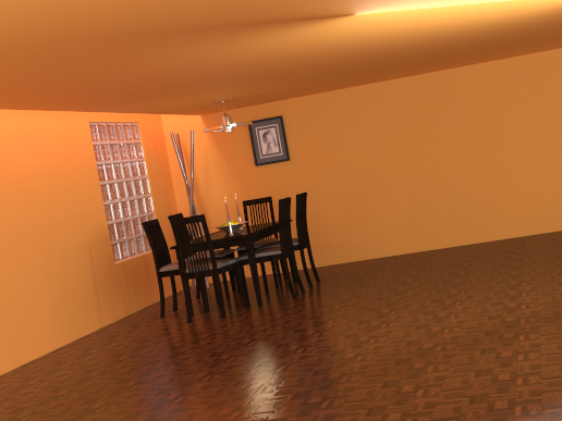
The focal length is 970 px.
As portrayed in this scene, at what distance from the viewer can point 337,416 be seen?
3960mm

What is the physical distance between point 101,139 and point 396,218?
294 centimetres

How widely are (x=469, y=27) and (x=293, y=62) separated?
1.17m

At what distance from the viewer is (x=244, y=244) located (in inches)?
300

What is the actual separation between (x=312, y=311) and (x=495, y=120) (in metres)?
3.33

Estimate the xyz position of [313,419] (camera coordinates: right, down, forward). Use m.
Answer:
(0.13, 0.86, 3.98)

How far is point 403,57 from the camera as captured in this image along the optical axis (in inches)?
285

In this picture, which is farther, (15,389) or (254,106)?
(254,106)

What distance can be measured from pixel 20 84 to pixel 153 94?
177 cm

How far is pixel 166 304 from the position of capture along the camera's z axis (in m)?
8.91

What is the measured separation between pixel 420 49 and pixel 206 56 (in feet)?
7.03

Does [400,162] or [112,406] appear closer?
[112,406]

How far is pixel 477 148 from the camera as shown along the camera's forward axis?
30.3 feet

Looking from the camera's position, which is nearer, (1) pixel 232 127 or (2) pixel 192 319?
(2) pixel 192 319

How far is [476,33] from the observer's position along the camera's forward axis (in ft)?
21.0

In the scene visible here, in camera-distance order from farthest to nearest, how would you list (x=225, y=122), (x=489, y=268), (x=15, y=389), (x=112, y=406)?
1. (x=225, y=122)
2. (x=489, y=268)
3. (x=15, y=389)
4. (x=112, y=406)

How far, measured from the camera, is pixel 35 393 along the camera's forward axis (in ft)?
18.7

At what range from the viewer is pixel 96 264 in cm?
814

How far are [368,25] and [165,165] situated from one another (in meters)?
5.09

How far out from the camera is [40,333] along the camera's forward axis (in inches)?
281

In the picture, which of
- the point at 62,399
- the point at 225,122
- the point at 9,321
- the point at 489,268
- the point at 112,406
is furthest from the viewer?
the point at 225,122

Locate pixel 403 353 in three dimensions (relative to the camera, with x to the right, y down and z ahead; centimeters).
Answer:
(63, 73, 493)

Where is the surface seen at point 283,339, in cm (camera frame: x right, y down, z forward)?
(2, 79, 595)
